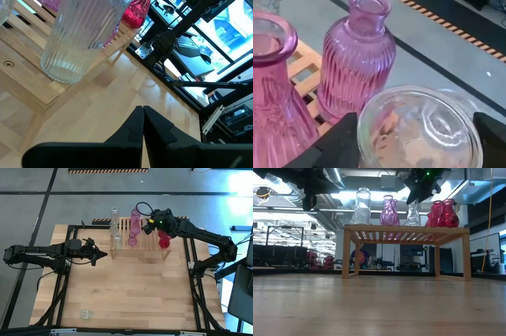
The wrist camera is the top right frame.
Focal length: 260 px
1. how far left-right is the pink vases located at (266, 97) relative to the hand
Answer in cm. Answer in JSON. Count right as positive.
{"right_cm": -7.8}
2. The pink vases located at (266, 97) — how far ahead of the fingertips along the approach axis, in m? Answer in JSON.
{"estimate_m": 0.032}
